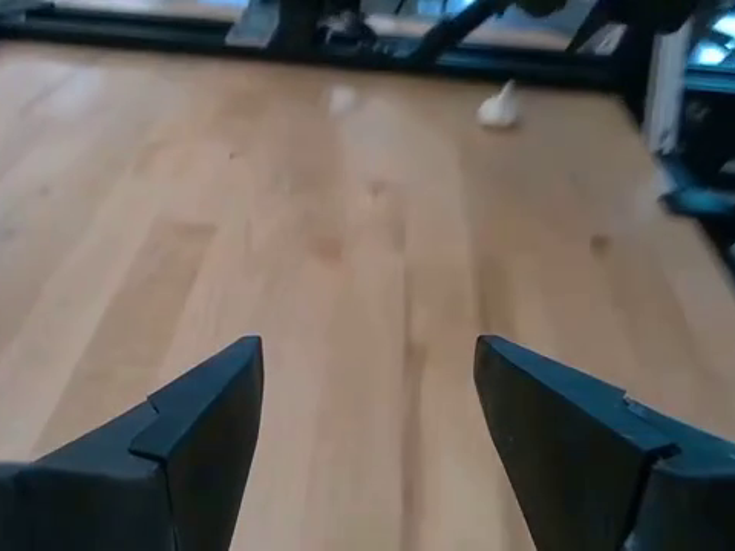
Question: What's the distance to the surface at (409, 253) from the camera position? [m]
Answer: 0.363 metres

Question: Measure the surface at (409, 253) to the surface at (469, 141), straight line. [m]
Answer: 0.174 metres

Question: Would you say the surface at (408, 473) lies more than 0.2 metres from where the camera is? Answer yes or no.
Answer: yes

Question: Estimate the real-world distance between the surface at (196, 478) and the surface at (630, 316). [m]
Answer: 0.337 metres

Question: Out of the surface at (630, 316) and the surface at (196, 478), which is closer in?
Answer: the surface at (196, 478)

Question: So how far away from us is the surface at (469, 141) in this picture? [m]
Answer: 0.480 metres

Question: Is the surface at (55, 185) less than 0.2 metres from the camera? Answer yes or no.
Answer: no

